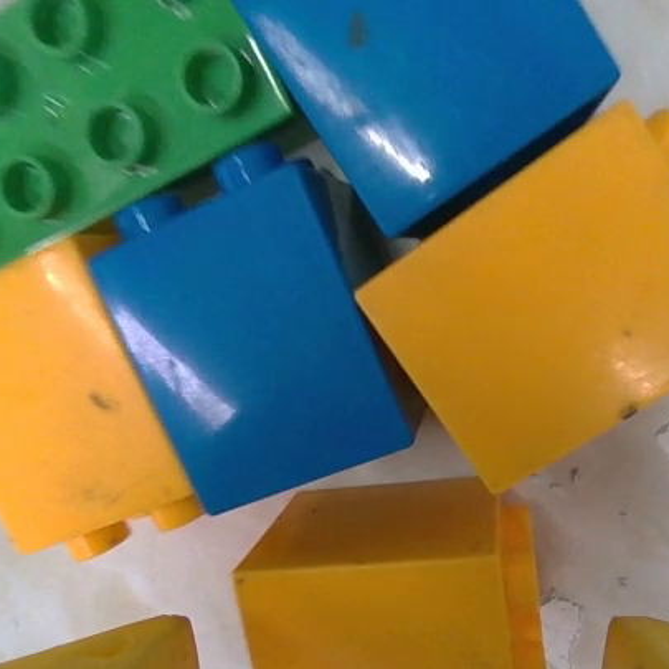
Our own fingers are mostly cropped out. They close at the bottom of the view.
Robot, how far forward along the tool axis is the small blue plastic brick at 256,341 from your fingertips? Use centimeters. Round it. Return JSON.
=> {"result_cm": 1}
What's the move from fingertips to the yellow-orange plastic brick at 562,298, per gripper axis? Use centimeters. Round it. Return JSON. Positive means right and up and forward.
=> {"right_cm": 2, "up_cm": 5, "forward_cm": 1}
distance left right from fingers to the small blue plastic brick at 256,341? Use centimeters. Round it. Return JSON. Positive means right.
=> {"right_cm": -2}
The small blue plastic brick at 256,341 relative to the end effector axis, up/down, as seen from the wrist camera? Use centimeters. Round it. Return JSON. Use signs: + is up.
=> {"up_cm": 4}
